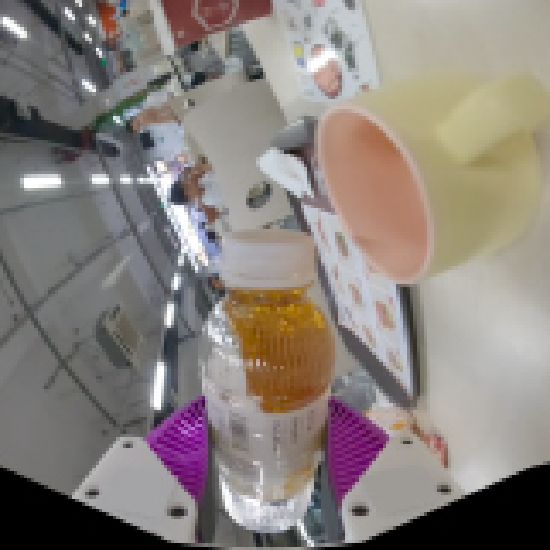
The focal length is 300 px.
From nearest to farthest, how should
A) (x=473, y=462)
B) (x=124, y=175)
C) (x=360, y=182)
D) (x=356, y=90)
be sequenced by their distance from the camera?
(x=360, y=182) < (x=356, y=90) < (x=473, y=462) < (x=124, y=175)

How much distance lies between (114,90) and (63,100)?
4.834 feet

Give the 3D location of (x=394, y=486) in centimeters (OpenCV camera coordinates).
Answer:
(3.7, 6.4, 6.7)

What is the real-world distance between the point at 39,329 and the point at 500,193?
4347 millimetres

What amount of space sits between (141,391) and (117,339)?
4.614 feet

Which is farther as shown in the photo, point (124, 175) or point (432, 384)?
point (124, 175)

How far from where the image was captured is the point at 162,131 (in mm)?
6663

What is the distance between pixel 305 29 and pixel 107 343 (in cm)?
465.0

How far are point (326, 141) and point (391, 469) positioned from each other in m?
0.14

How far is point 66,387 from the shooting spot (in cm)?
318.1

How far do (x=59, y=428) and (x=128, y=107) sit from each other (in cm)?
650.9

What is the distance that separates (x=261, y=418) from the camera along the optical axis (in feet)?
0.32

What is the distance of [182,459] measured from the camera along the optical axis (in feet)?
0.28

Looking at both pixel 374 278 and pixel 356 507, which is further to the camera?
pixel 374 278

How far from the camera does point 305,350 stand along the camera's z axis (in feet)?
0.32

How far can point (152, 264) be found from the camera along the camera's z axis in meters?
7.43

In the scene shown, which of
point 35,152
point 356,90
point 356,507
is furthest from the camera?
point 35,152

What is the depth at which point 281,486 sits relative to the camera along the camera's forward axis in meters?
0.11

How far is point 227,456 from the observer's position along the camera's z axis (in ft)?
0.36

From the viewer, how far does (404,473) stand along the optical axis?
0.07 m

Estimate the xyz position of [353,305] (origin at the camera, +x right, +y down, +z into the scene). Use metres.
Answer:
(0.131, 0.050, 0.484)

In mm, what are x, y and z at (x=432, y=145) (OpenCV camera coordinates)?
(50, -41, 78)

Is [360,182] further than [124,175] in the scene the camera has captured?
No
